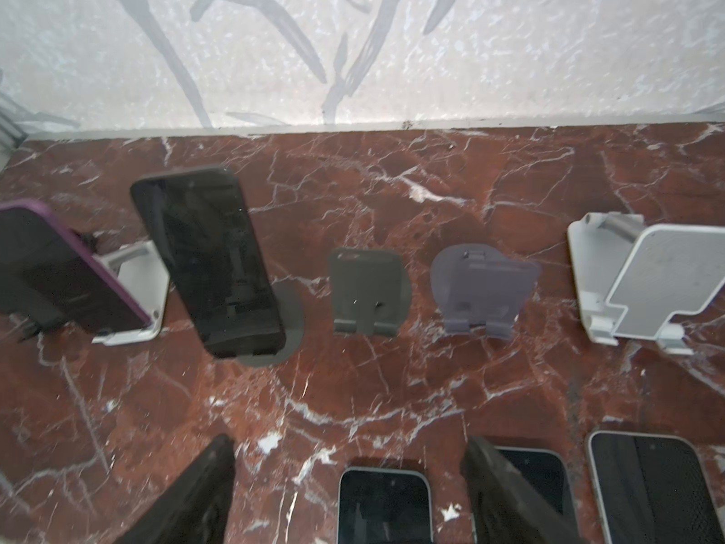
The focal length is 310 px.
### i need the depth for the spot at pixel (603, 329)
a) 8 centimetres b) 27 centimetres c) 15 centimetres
b) 27 centimetres

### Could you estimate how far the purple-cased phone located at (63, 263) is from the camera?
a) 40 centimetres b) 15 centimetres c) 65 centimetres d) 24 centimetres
d) 24 centimetres

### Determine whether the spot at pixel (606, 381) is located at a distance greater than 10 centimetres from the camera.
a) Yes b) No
a) Yes

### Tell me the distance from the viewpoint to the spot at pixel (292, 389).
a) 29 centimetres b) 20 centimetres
a) 29 centimetres

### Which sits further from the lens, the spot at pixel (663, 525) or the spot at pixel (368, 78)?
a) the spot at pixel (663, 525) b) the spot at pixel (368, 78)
b) the spot at pixel (368, 78)

